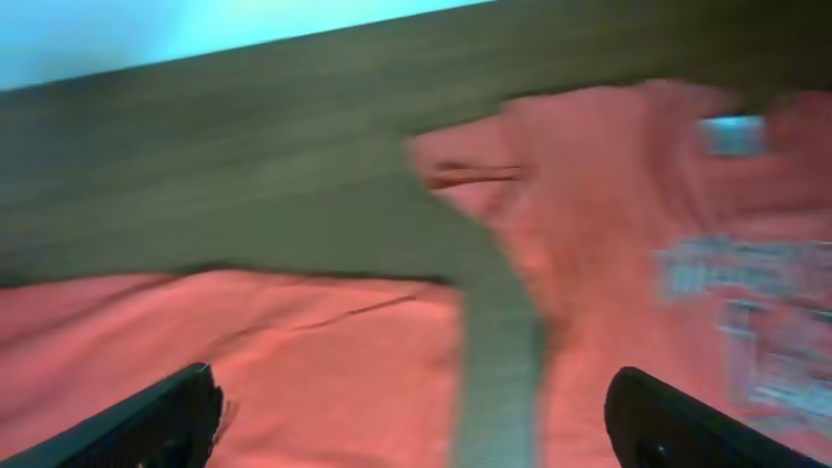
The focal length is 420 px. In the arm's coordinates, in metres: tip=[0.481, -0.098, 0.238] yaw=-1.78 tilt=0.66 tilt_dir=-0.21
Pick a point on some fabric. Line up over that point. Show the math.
Fabric: at (330, 351)
Going straight down, the gripper lands at: (413, 348)
Offset right in the picture ~ -0.065 m
Offset up in the picture ~ -0.004 m
Picture right, in the arm's axes = (cos(yaw), sin(yaw)) = (cos(-1.78), sin(-1.78)) = (-0.208, -0.978)
Picture up, in the arm's axes = (-sin(yaw), cos(yaw)) = (0.978, -0.208)
Move = offset right * picture right + offset up * picture up = -0.065 * (-0.208, -0.978) + (-0.004) * (0.978, -0.208) = (0.010, 0.064) m
Goal = tip + move = (0.481, -0.098) + (0.010, 0.064) = (0.491, -0.034) m
Distance to move = sqrt(0.010**2 + 0.064**2) = 0.065 m
Already lined up (within 0.02 m)? 0.065 >= 0.02, so no
